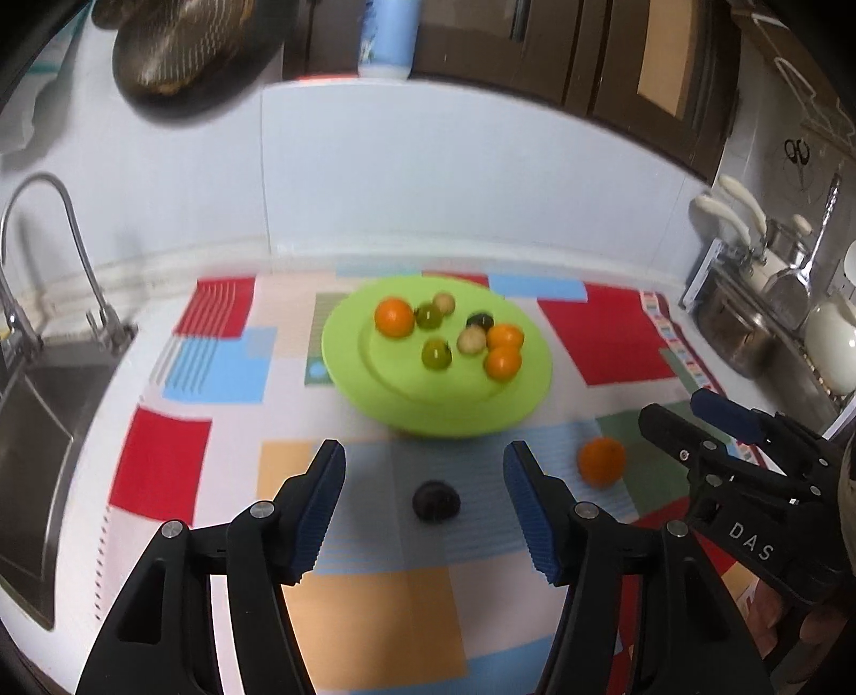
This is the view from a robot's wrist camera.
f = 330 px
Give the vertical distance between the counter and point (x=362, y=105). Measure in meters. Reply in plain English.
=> Its height is 0.213 m.
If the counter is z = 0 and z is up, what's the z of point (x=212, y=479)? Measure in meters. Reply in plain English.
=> It's 0.000 m up.
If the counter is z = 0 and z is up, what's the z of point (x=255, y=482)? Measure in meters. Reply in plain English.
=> Its height is 0.000 m.
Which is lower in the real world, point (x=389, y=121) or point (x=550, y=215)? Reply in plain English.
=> It's point (x=550, y=215).
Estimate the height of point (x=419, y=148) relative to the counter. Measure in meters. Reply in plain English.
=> Its height is 0.166 m.
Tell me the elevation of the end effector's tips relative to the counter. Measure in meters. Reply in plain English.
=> The tips are 0.102 m up.
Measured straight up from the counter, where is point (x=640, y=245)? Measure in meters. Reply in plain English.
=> Its height is 0.091 m.
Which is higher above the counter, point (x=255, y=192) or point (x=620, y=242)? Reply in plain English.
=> Point (x=255, y=192) is higher.
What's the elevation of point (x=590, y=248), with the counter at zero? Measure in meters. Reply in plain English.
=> Its height is 0.065 m.
